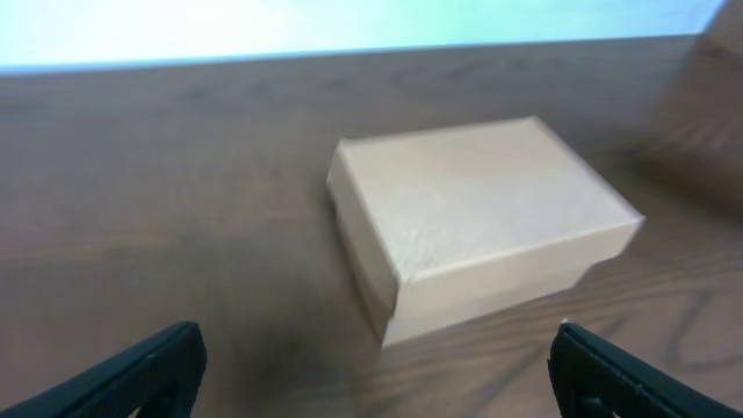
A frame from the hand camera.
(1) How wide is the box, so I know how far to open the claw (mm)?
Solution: 216
